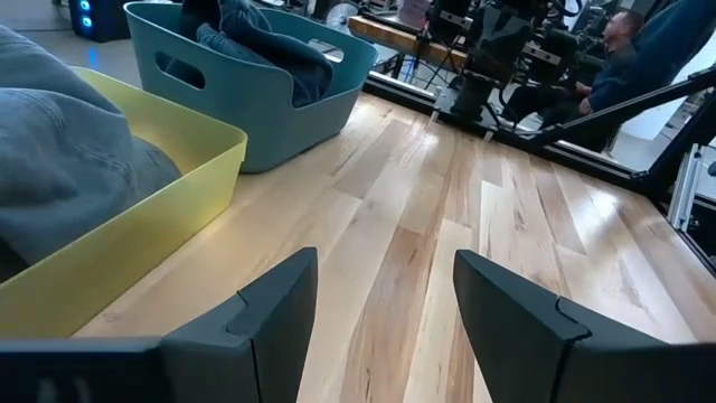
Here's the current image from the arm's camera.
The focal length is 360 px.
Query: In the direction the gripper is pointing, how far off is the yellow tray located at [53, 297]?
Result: Approximately 56 millimetres.
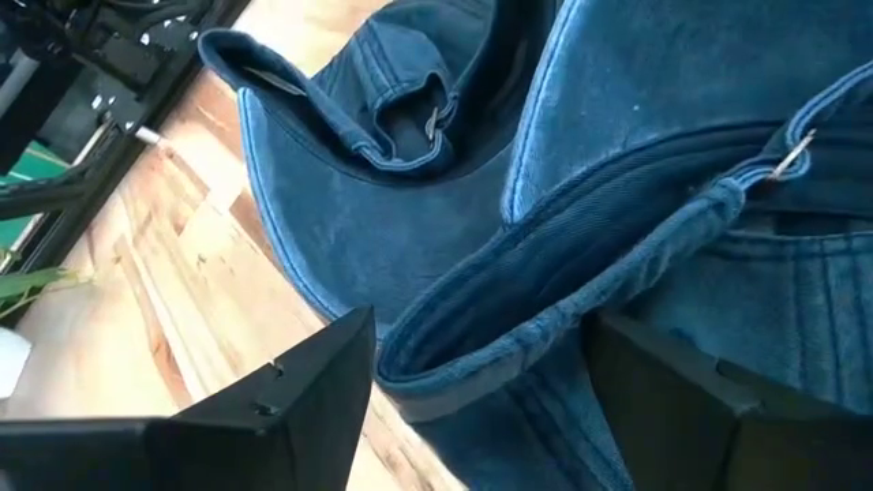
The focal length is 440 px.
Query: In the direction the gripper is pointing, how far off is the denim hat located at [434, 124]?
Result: Approximately 104 millimetres.
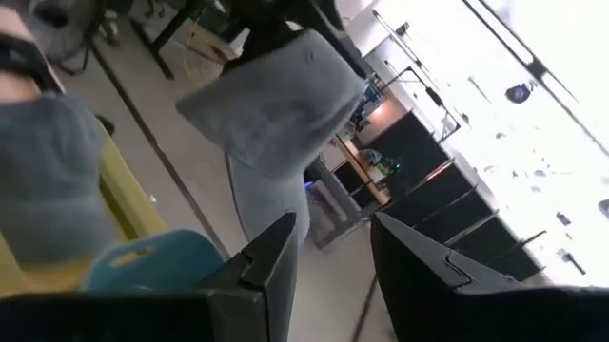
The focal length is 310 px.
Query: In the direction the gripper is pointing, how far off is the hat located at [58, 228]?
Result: Approximately 202 millimetres.
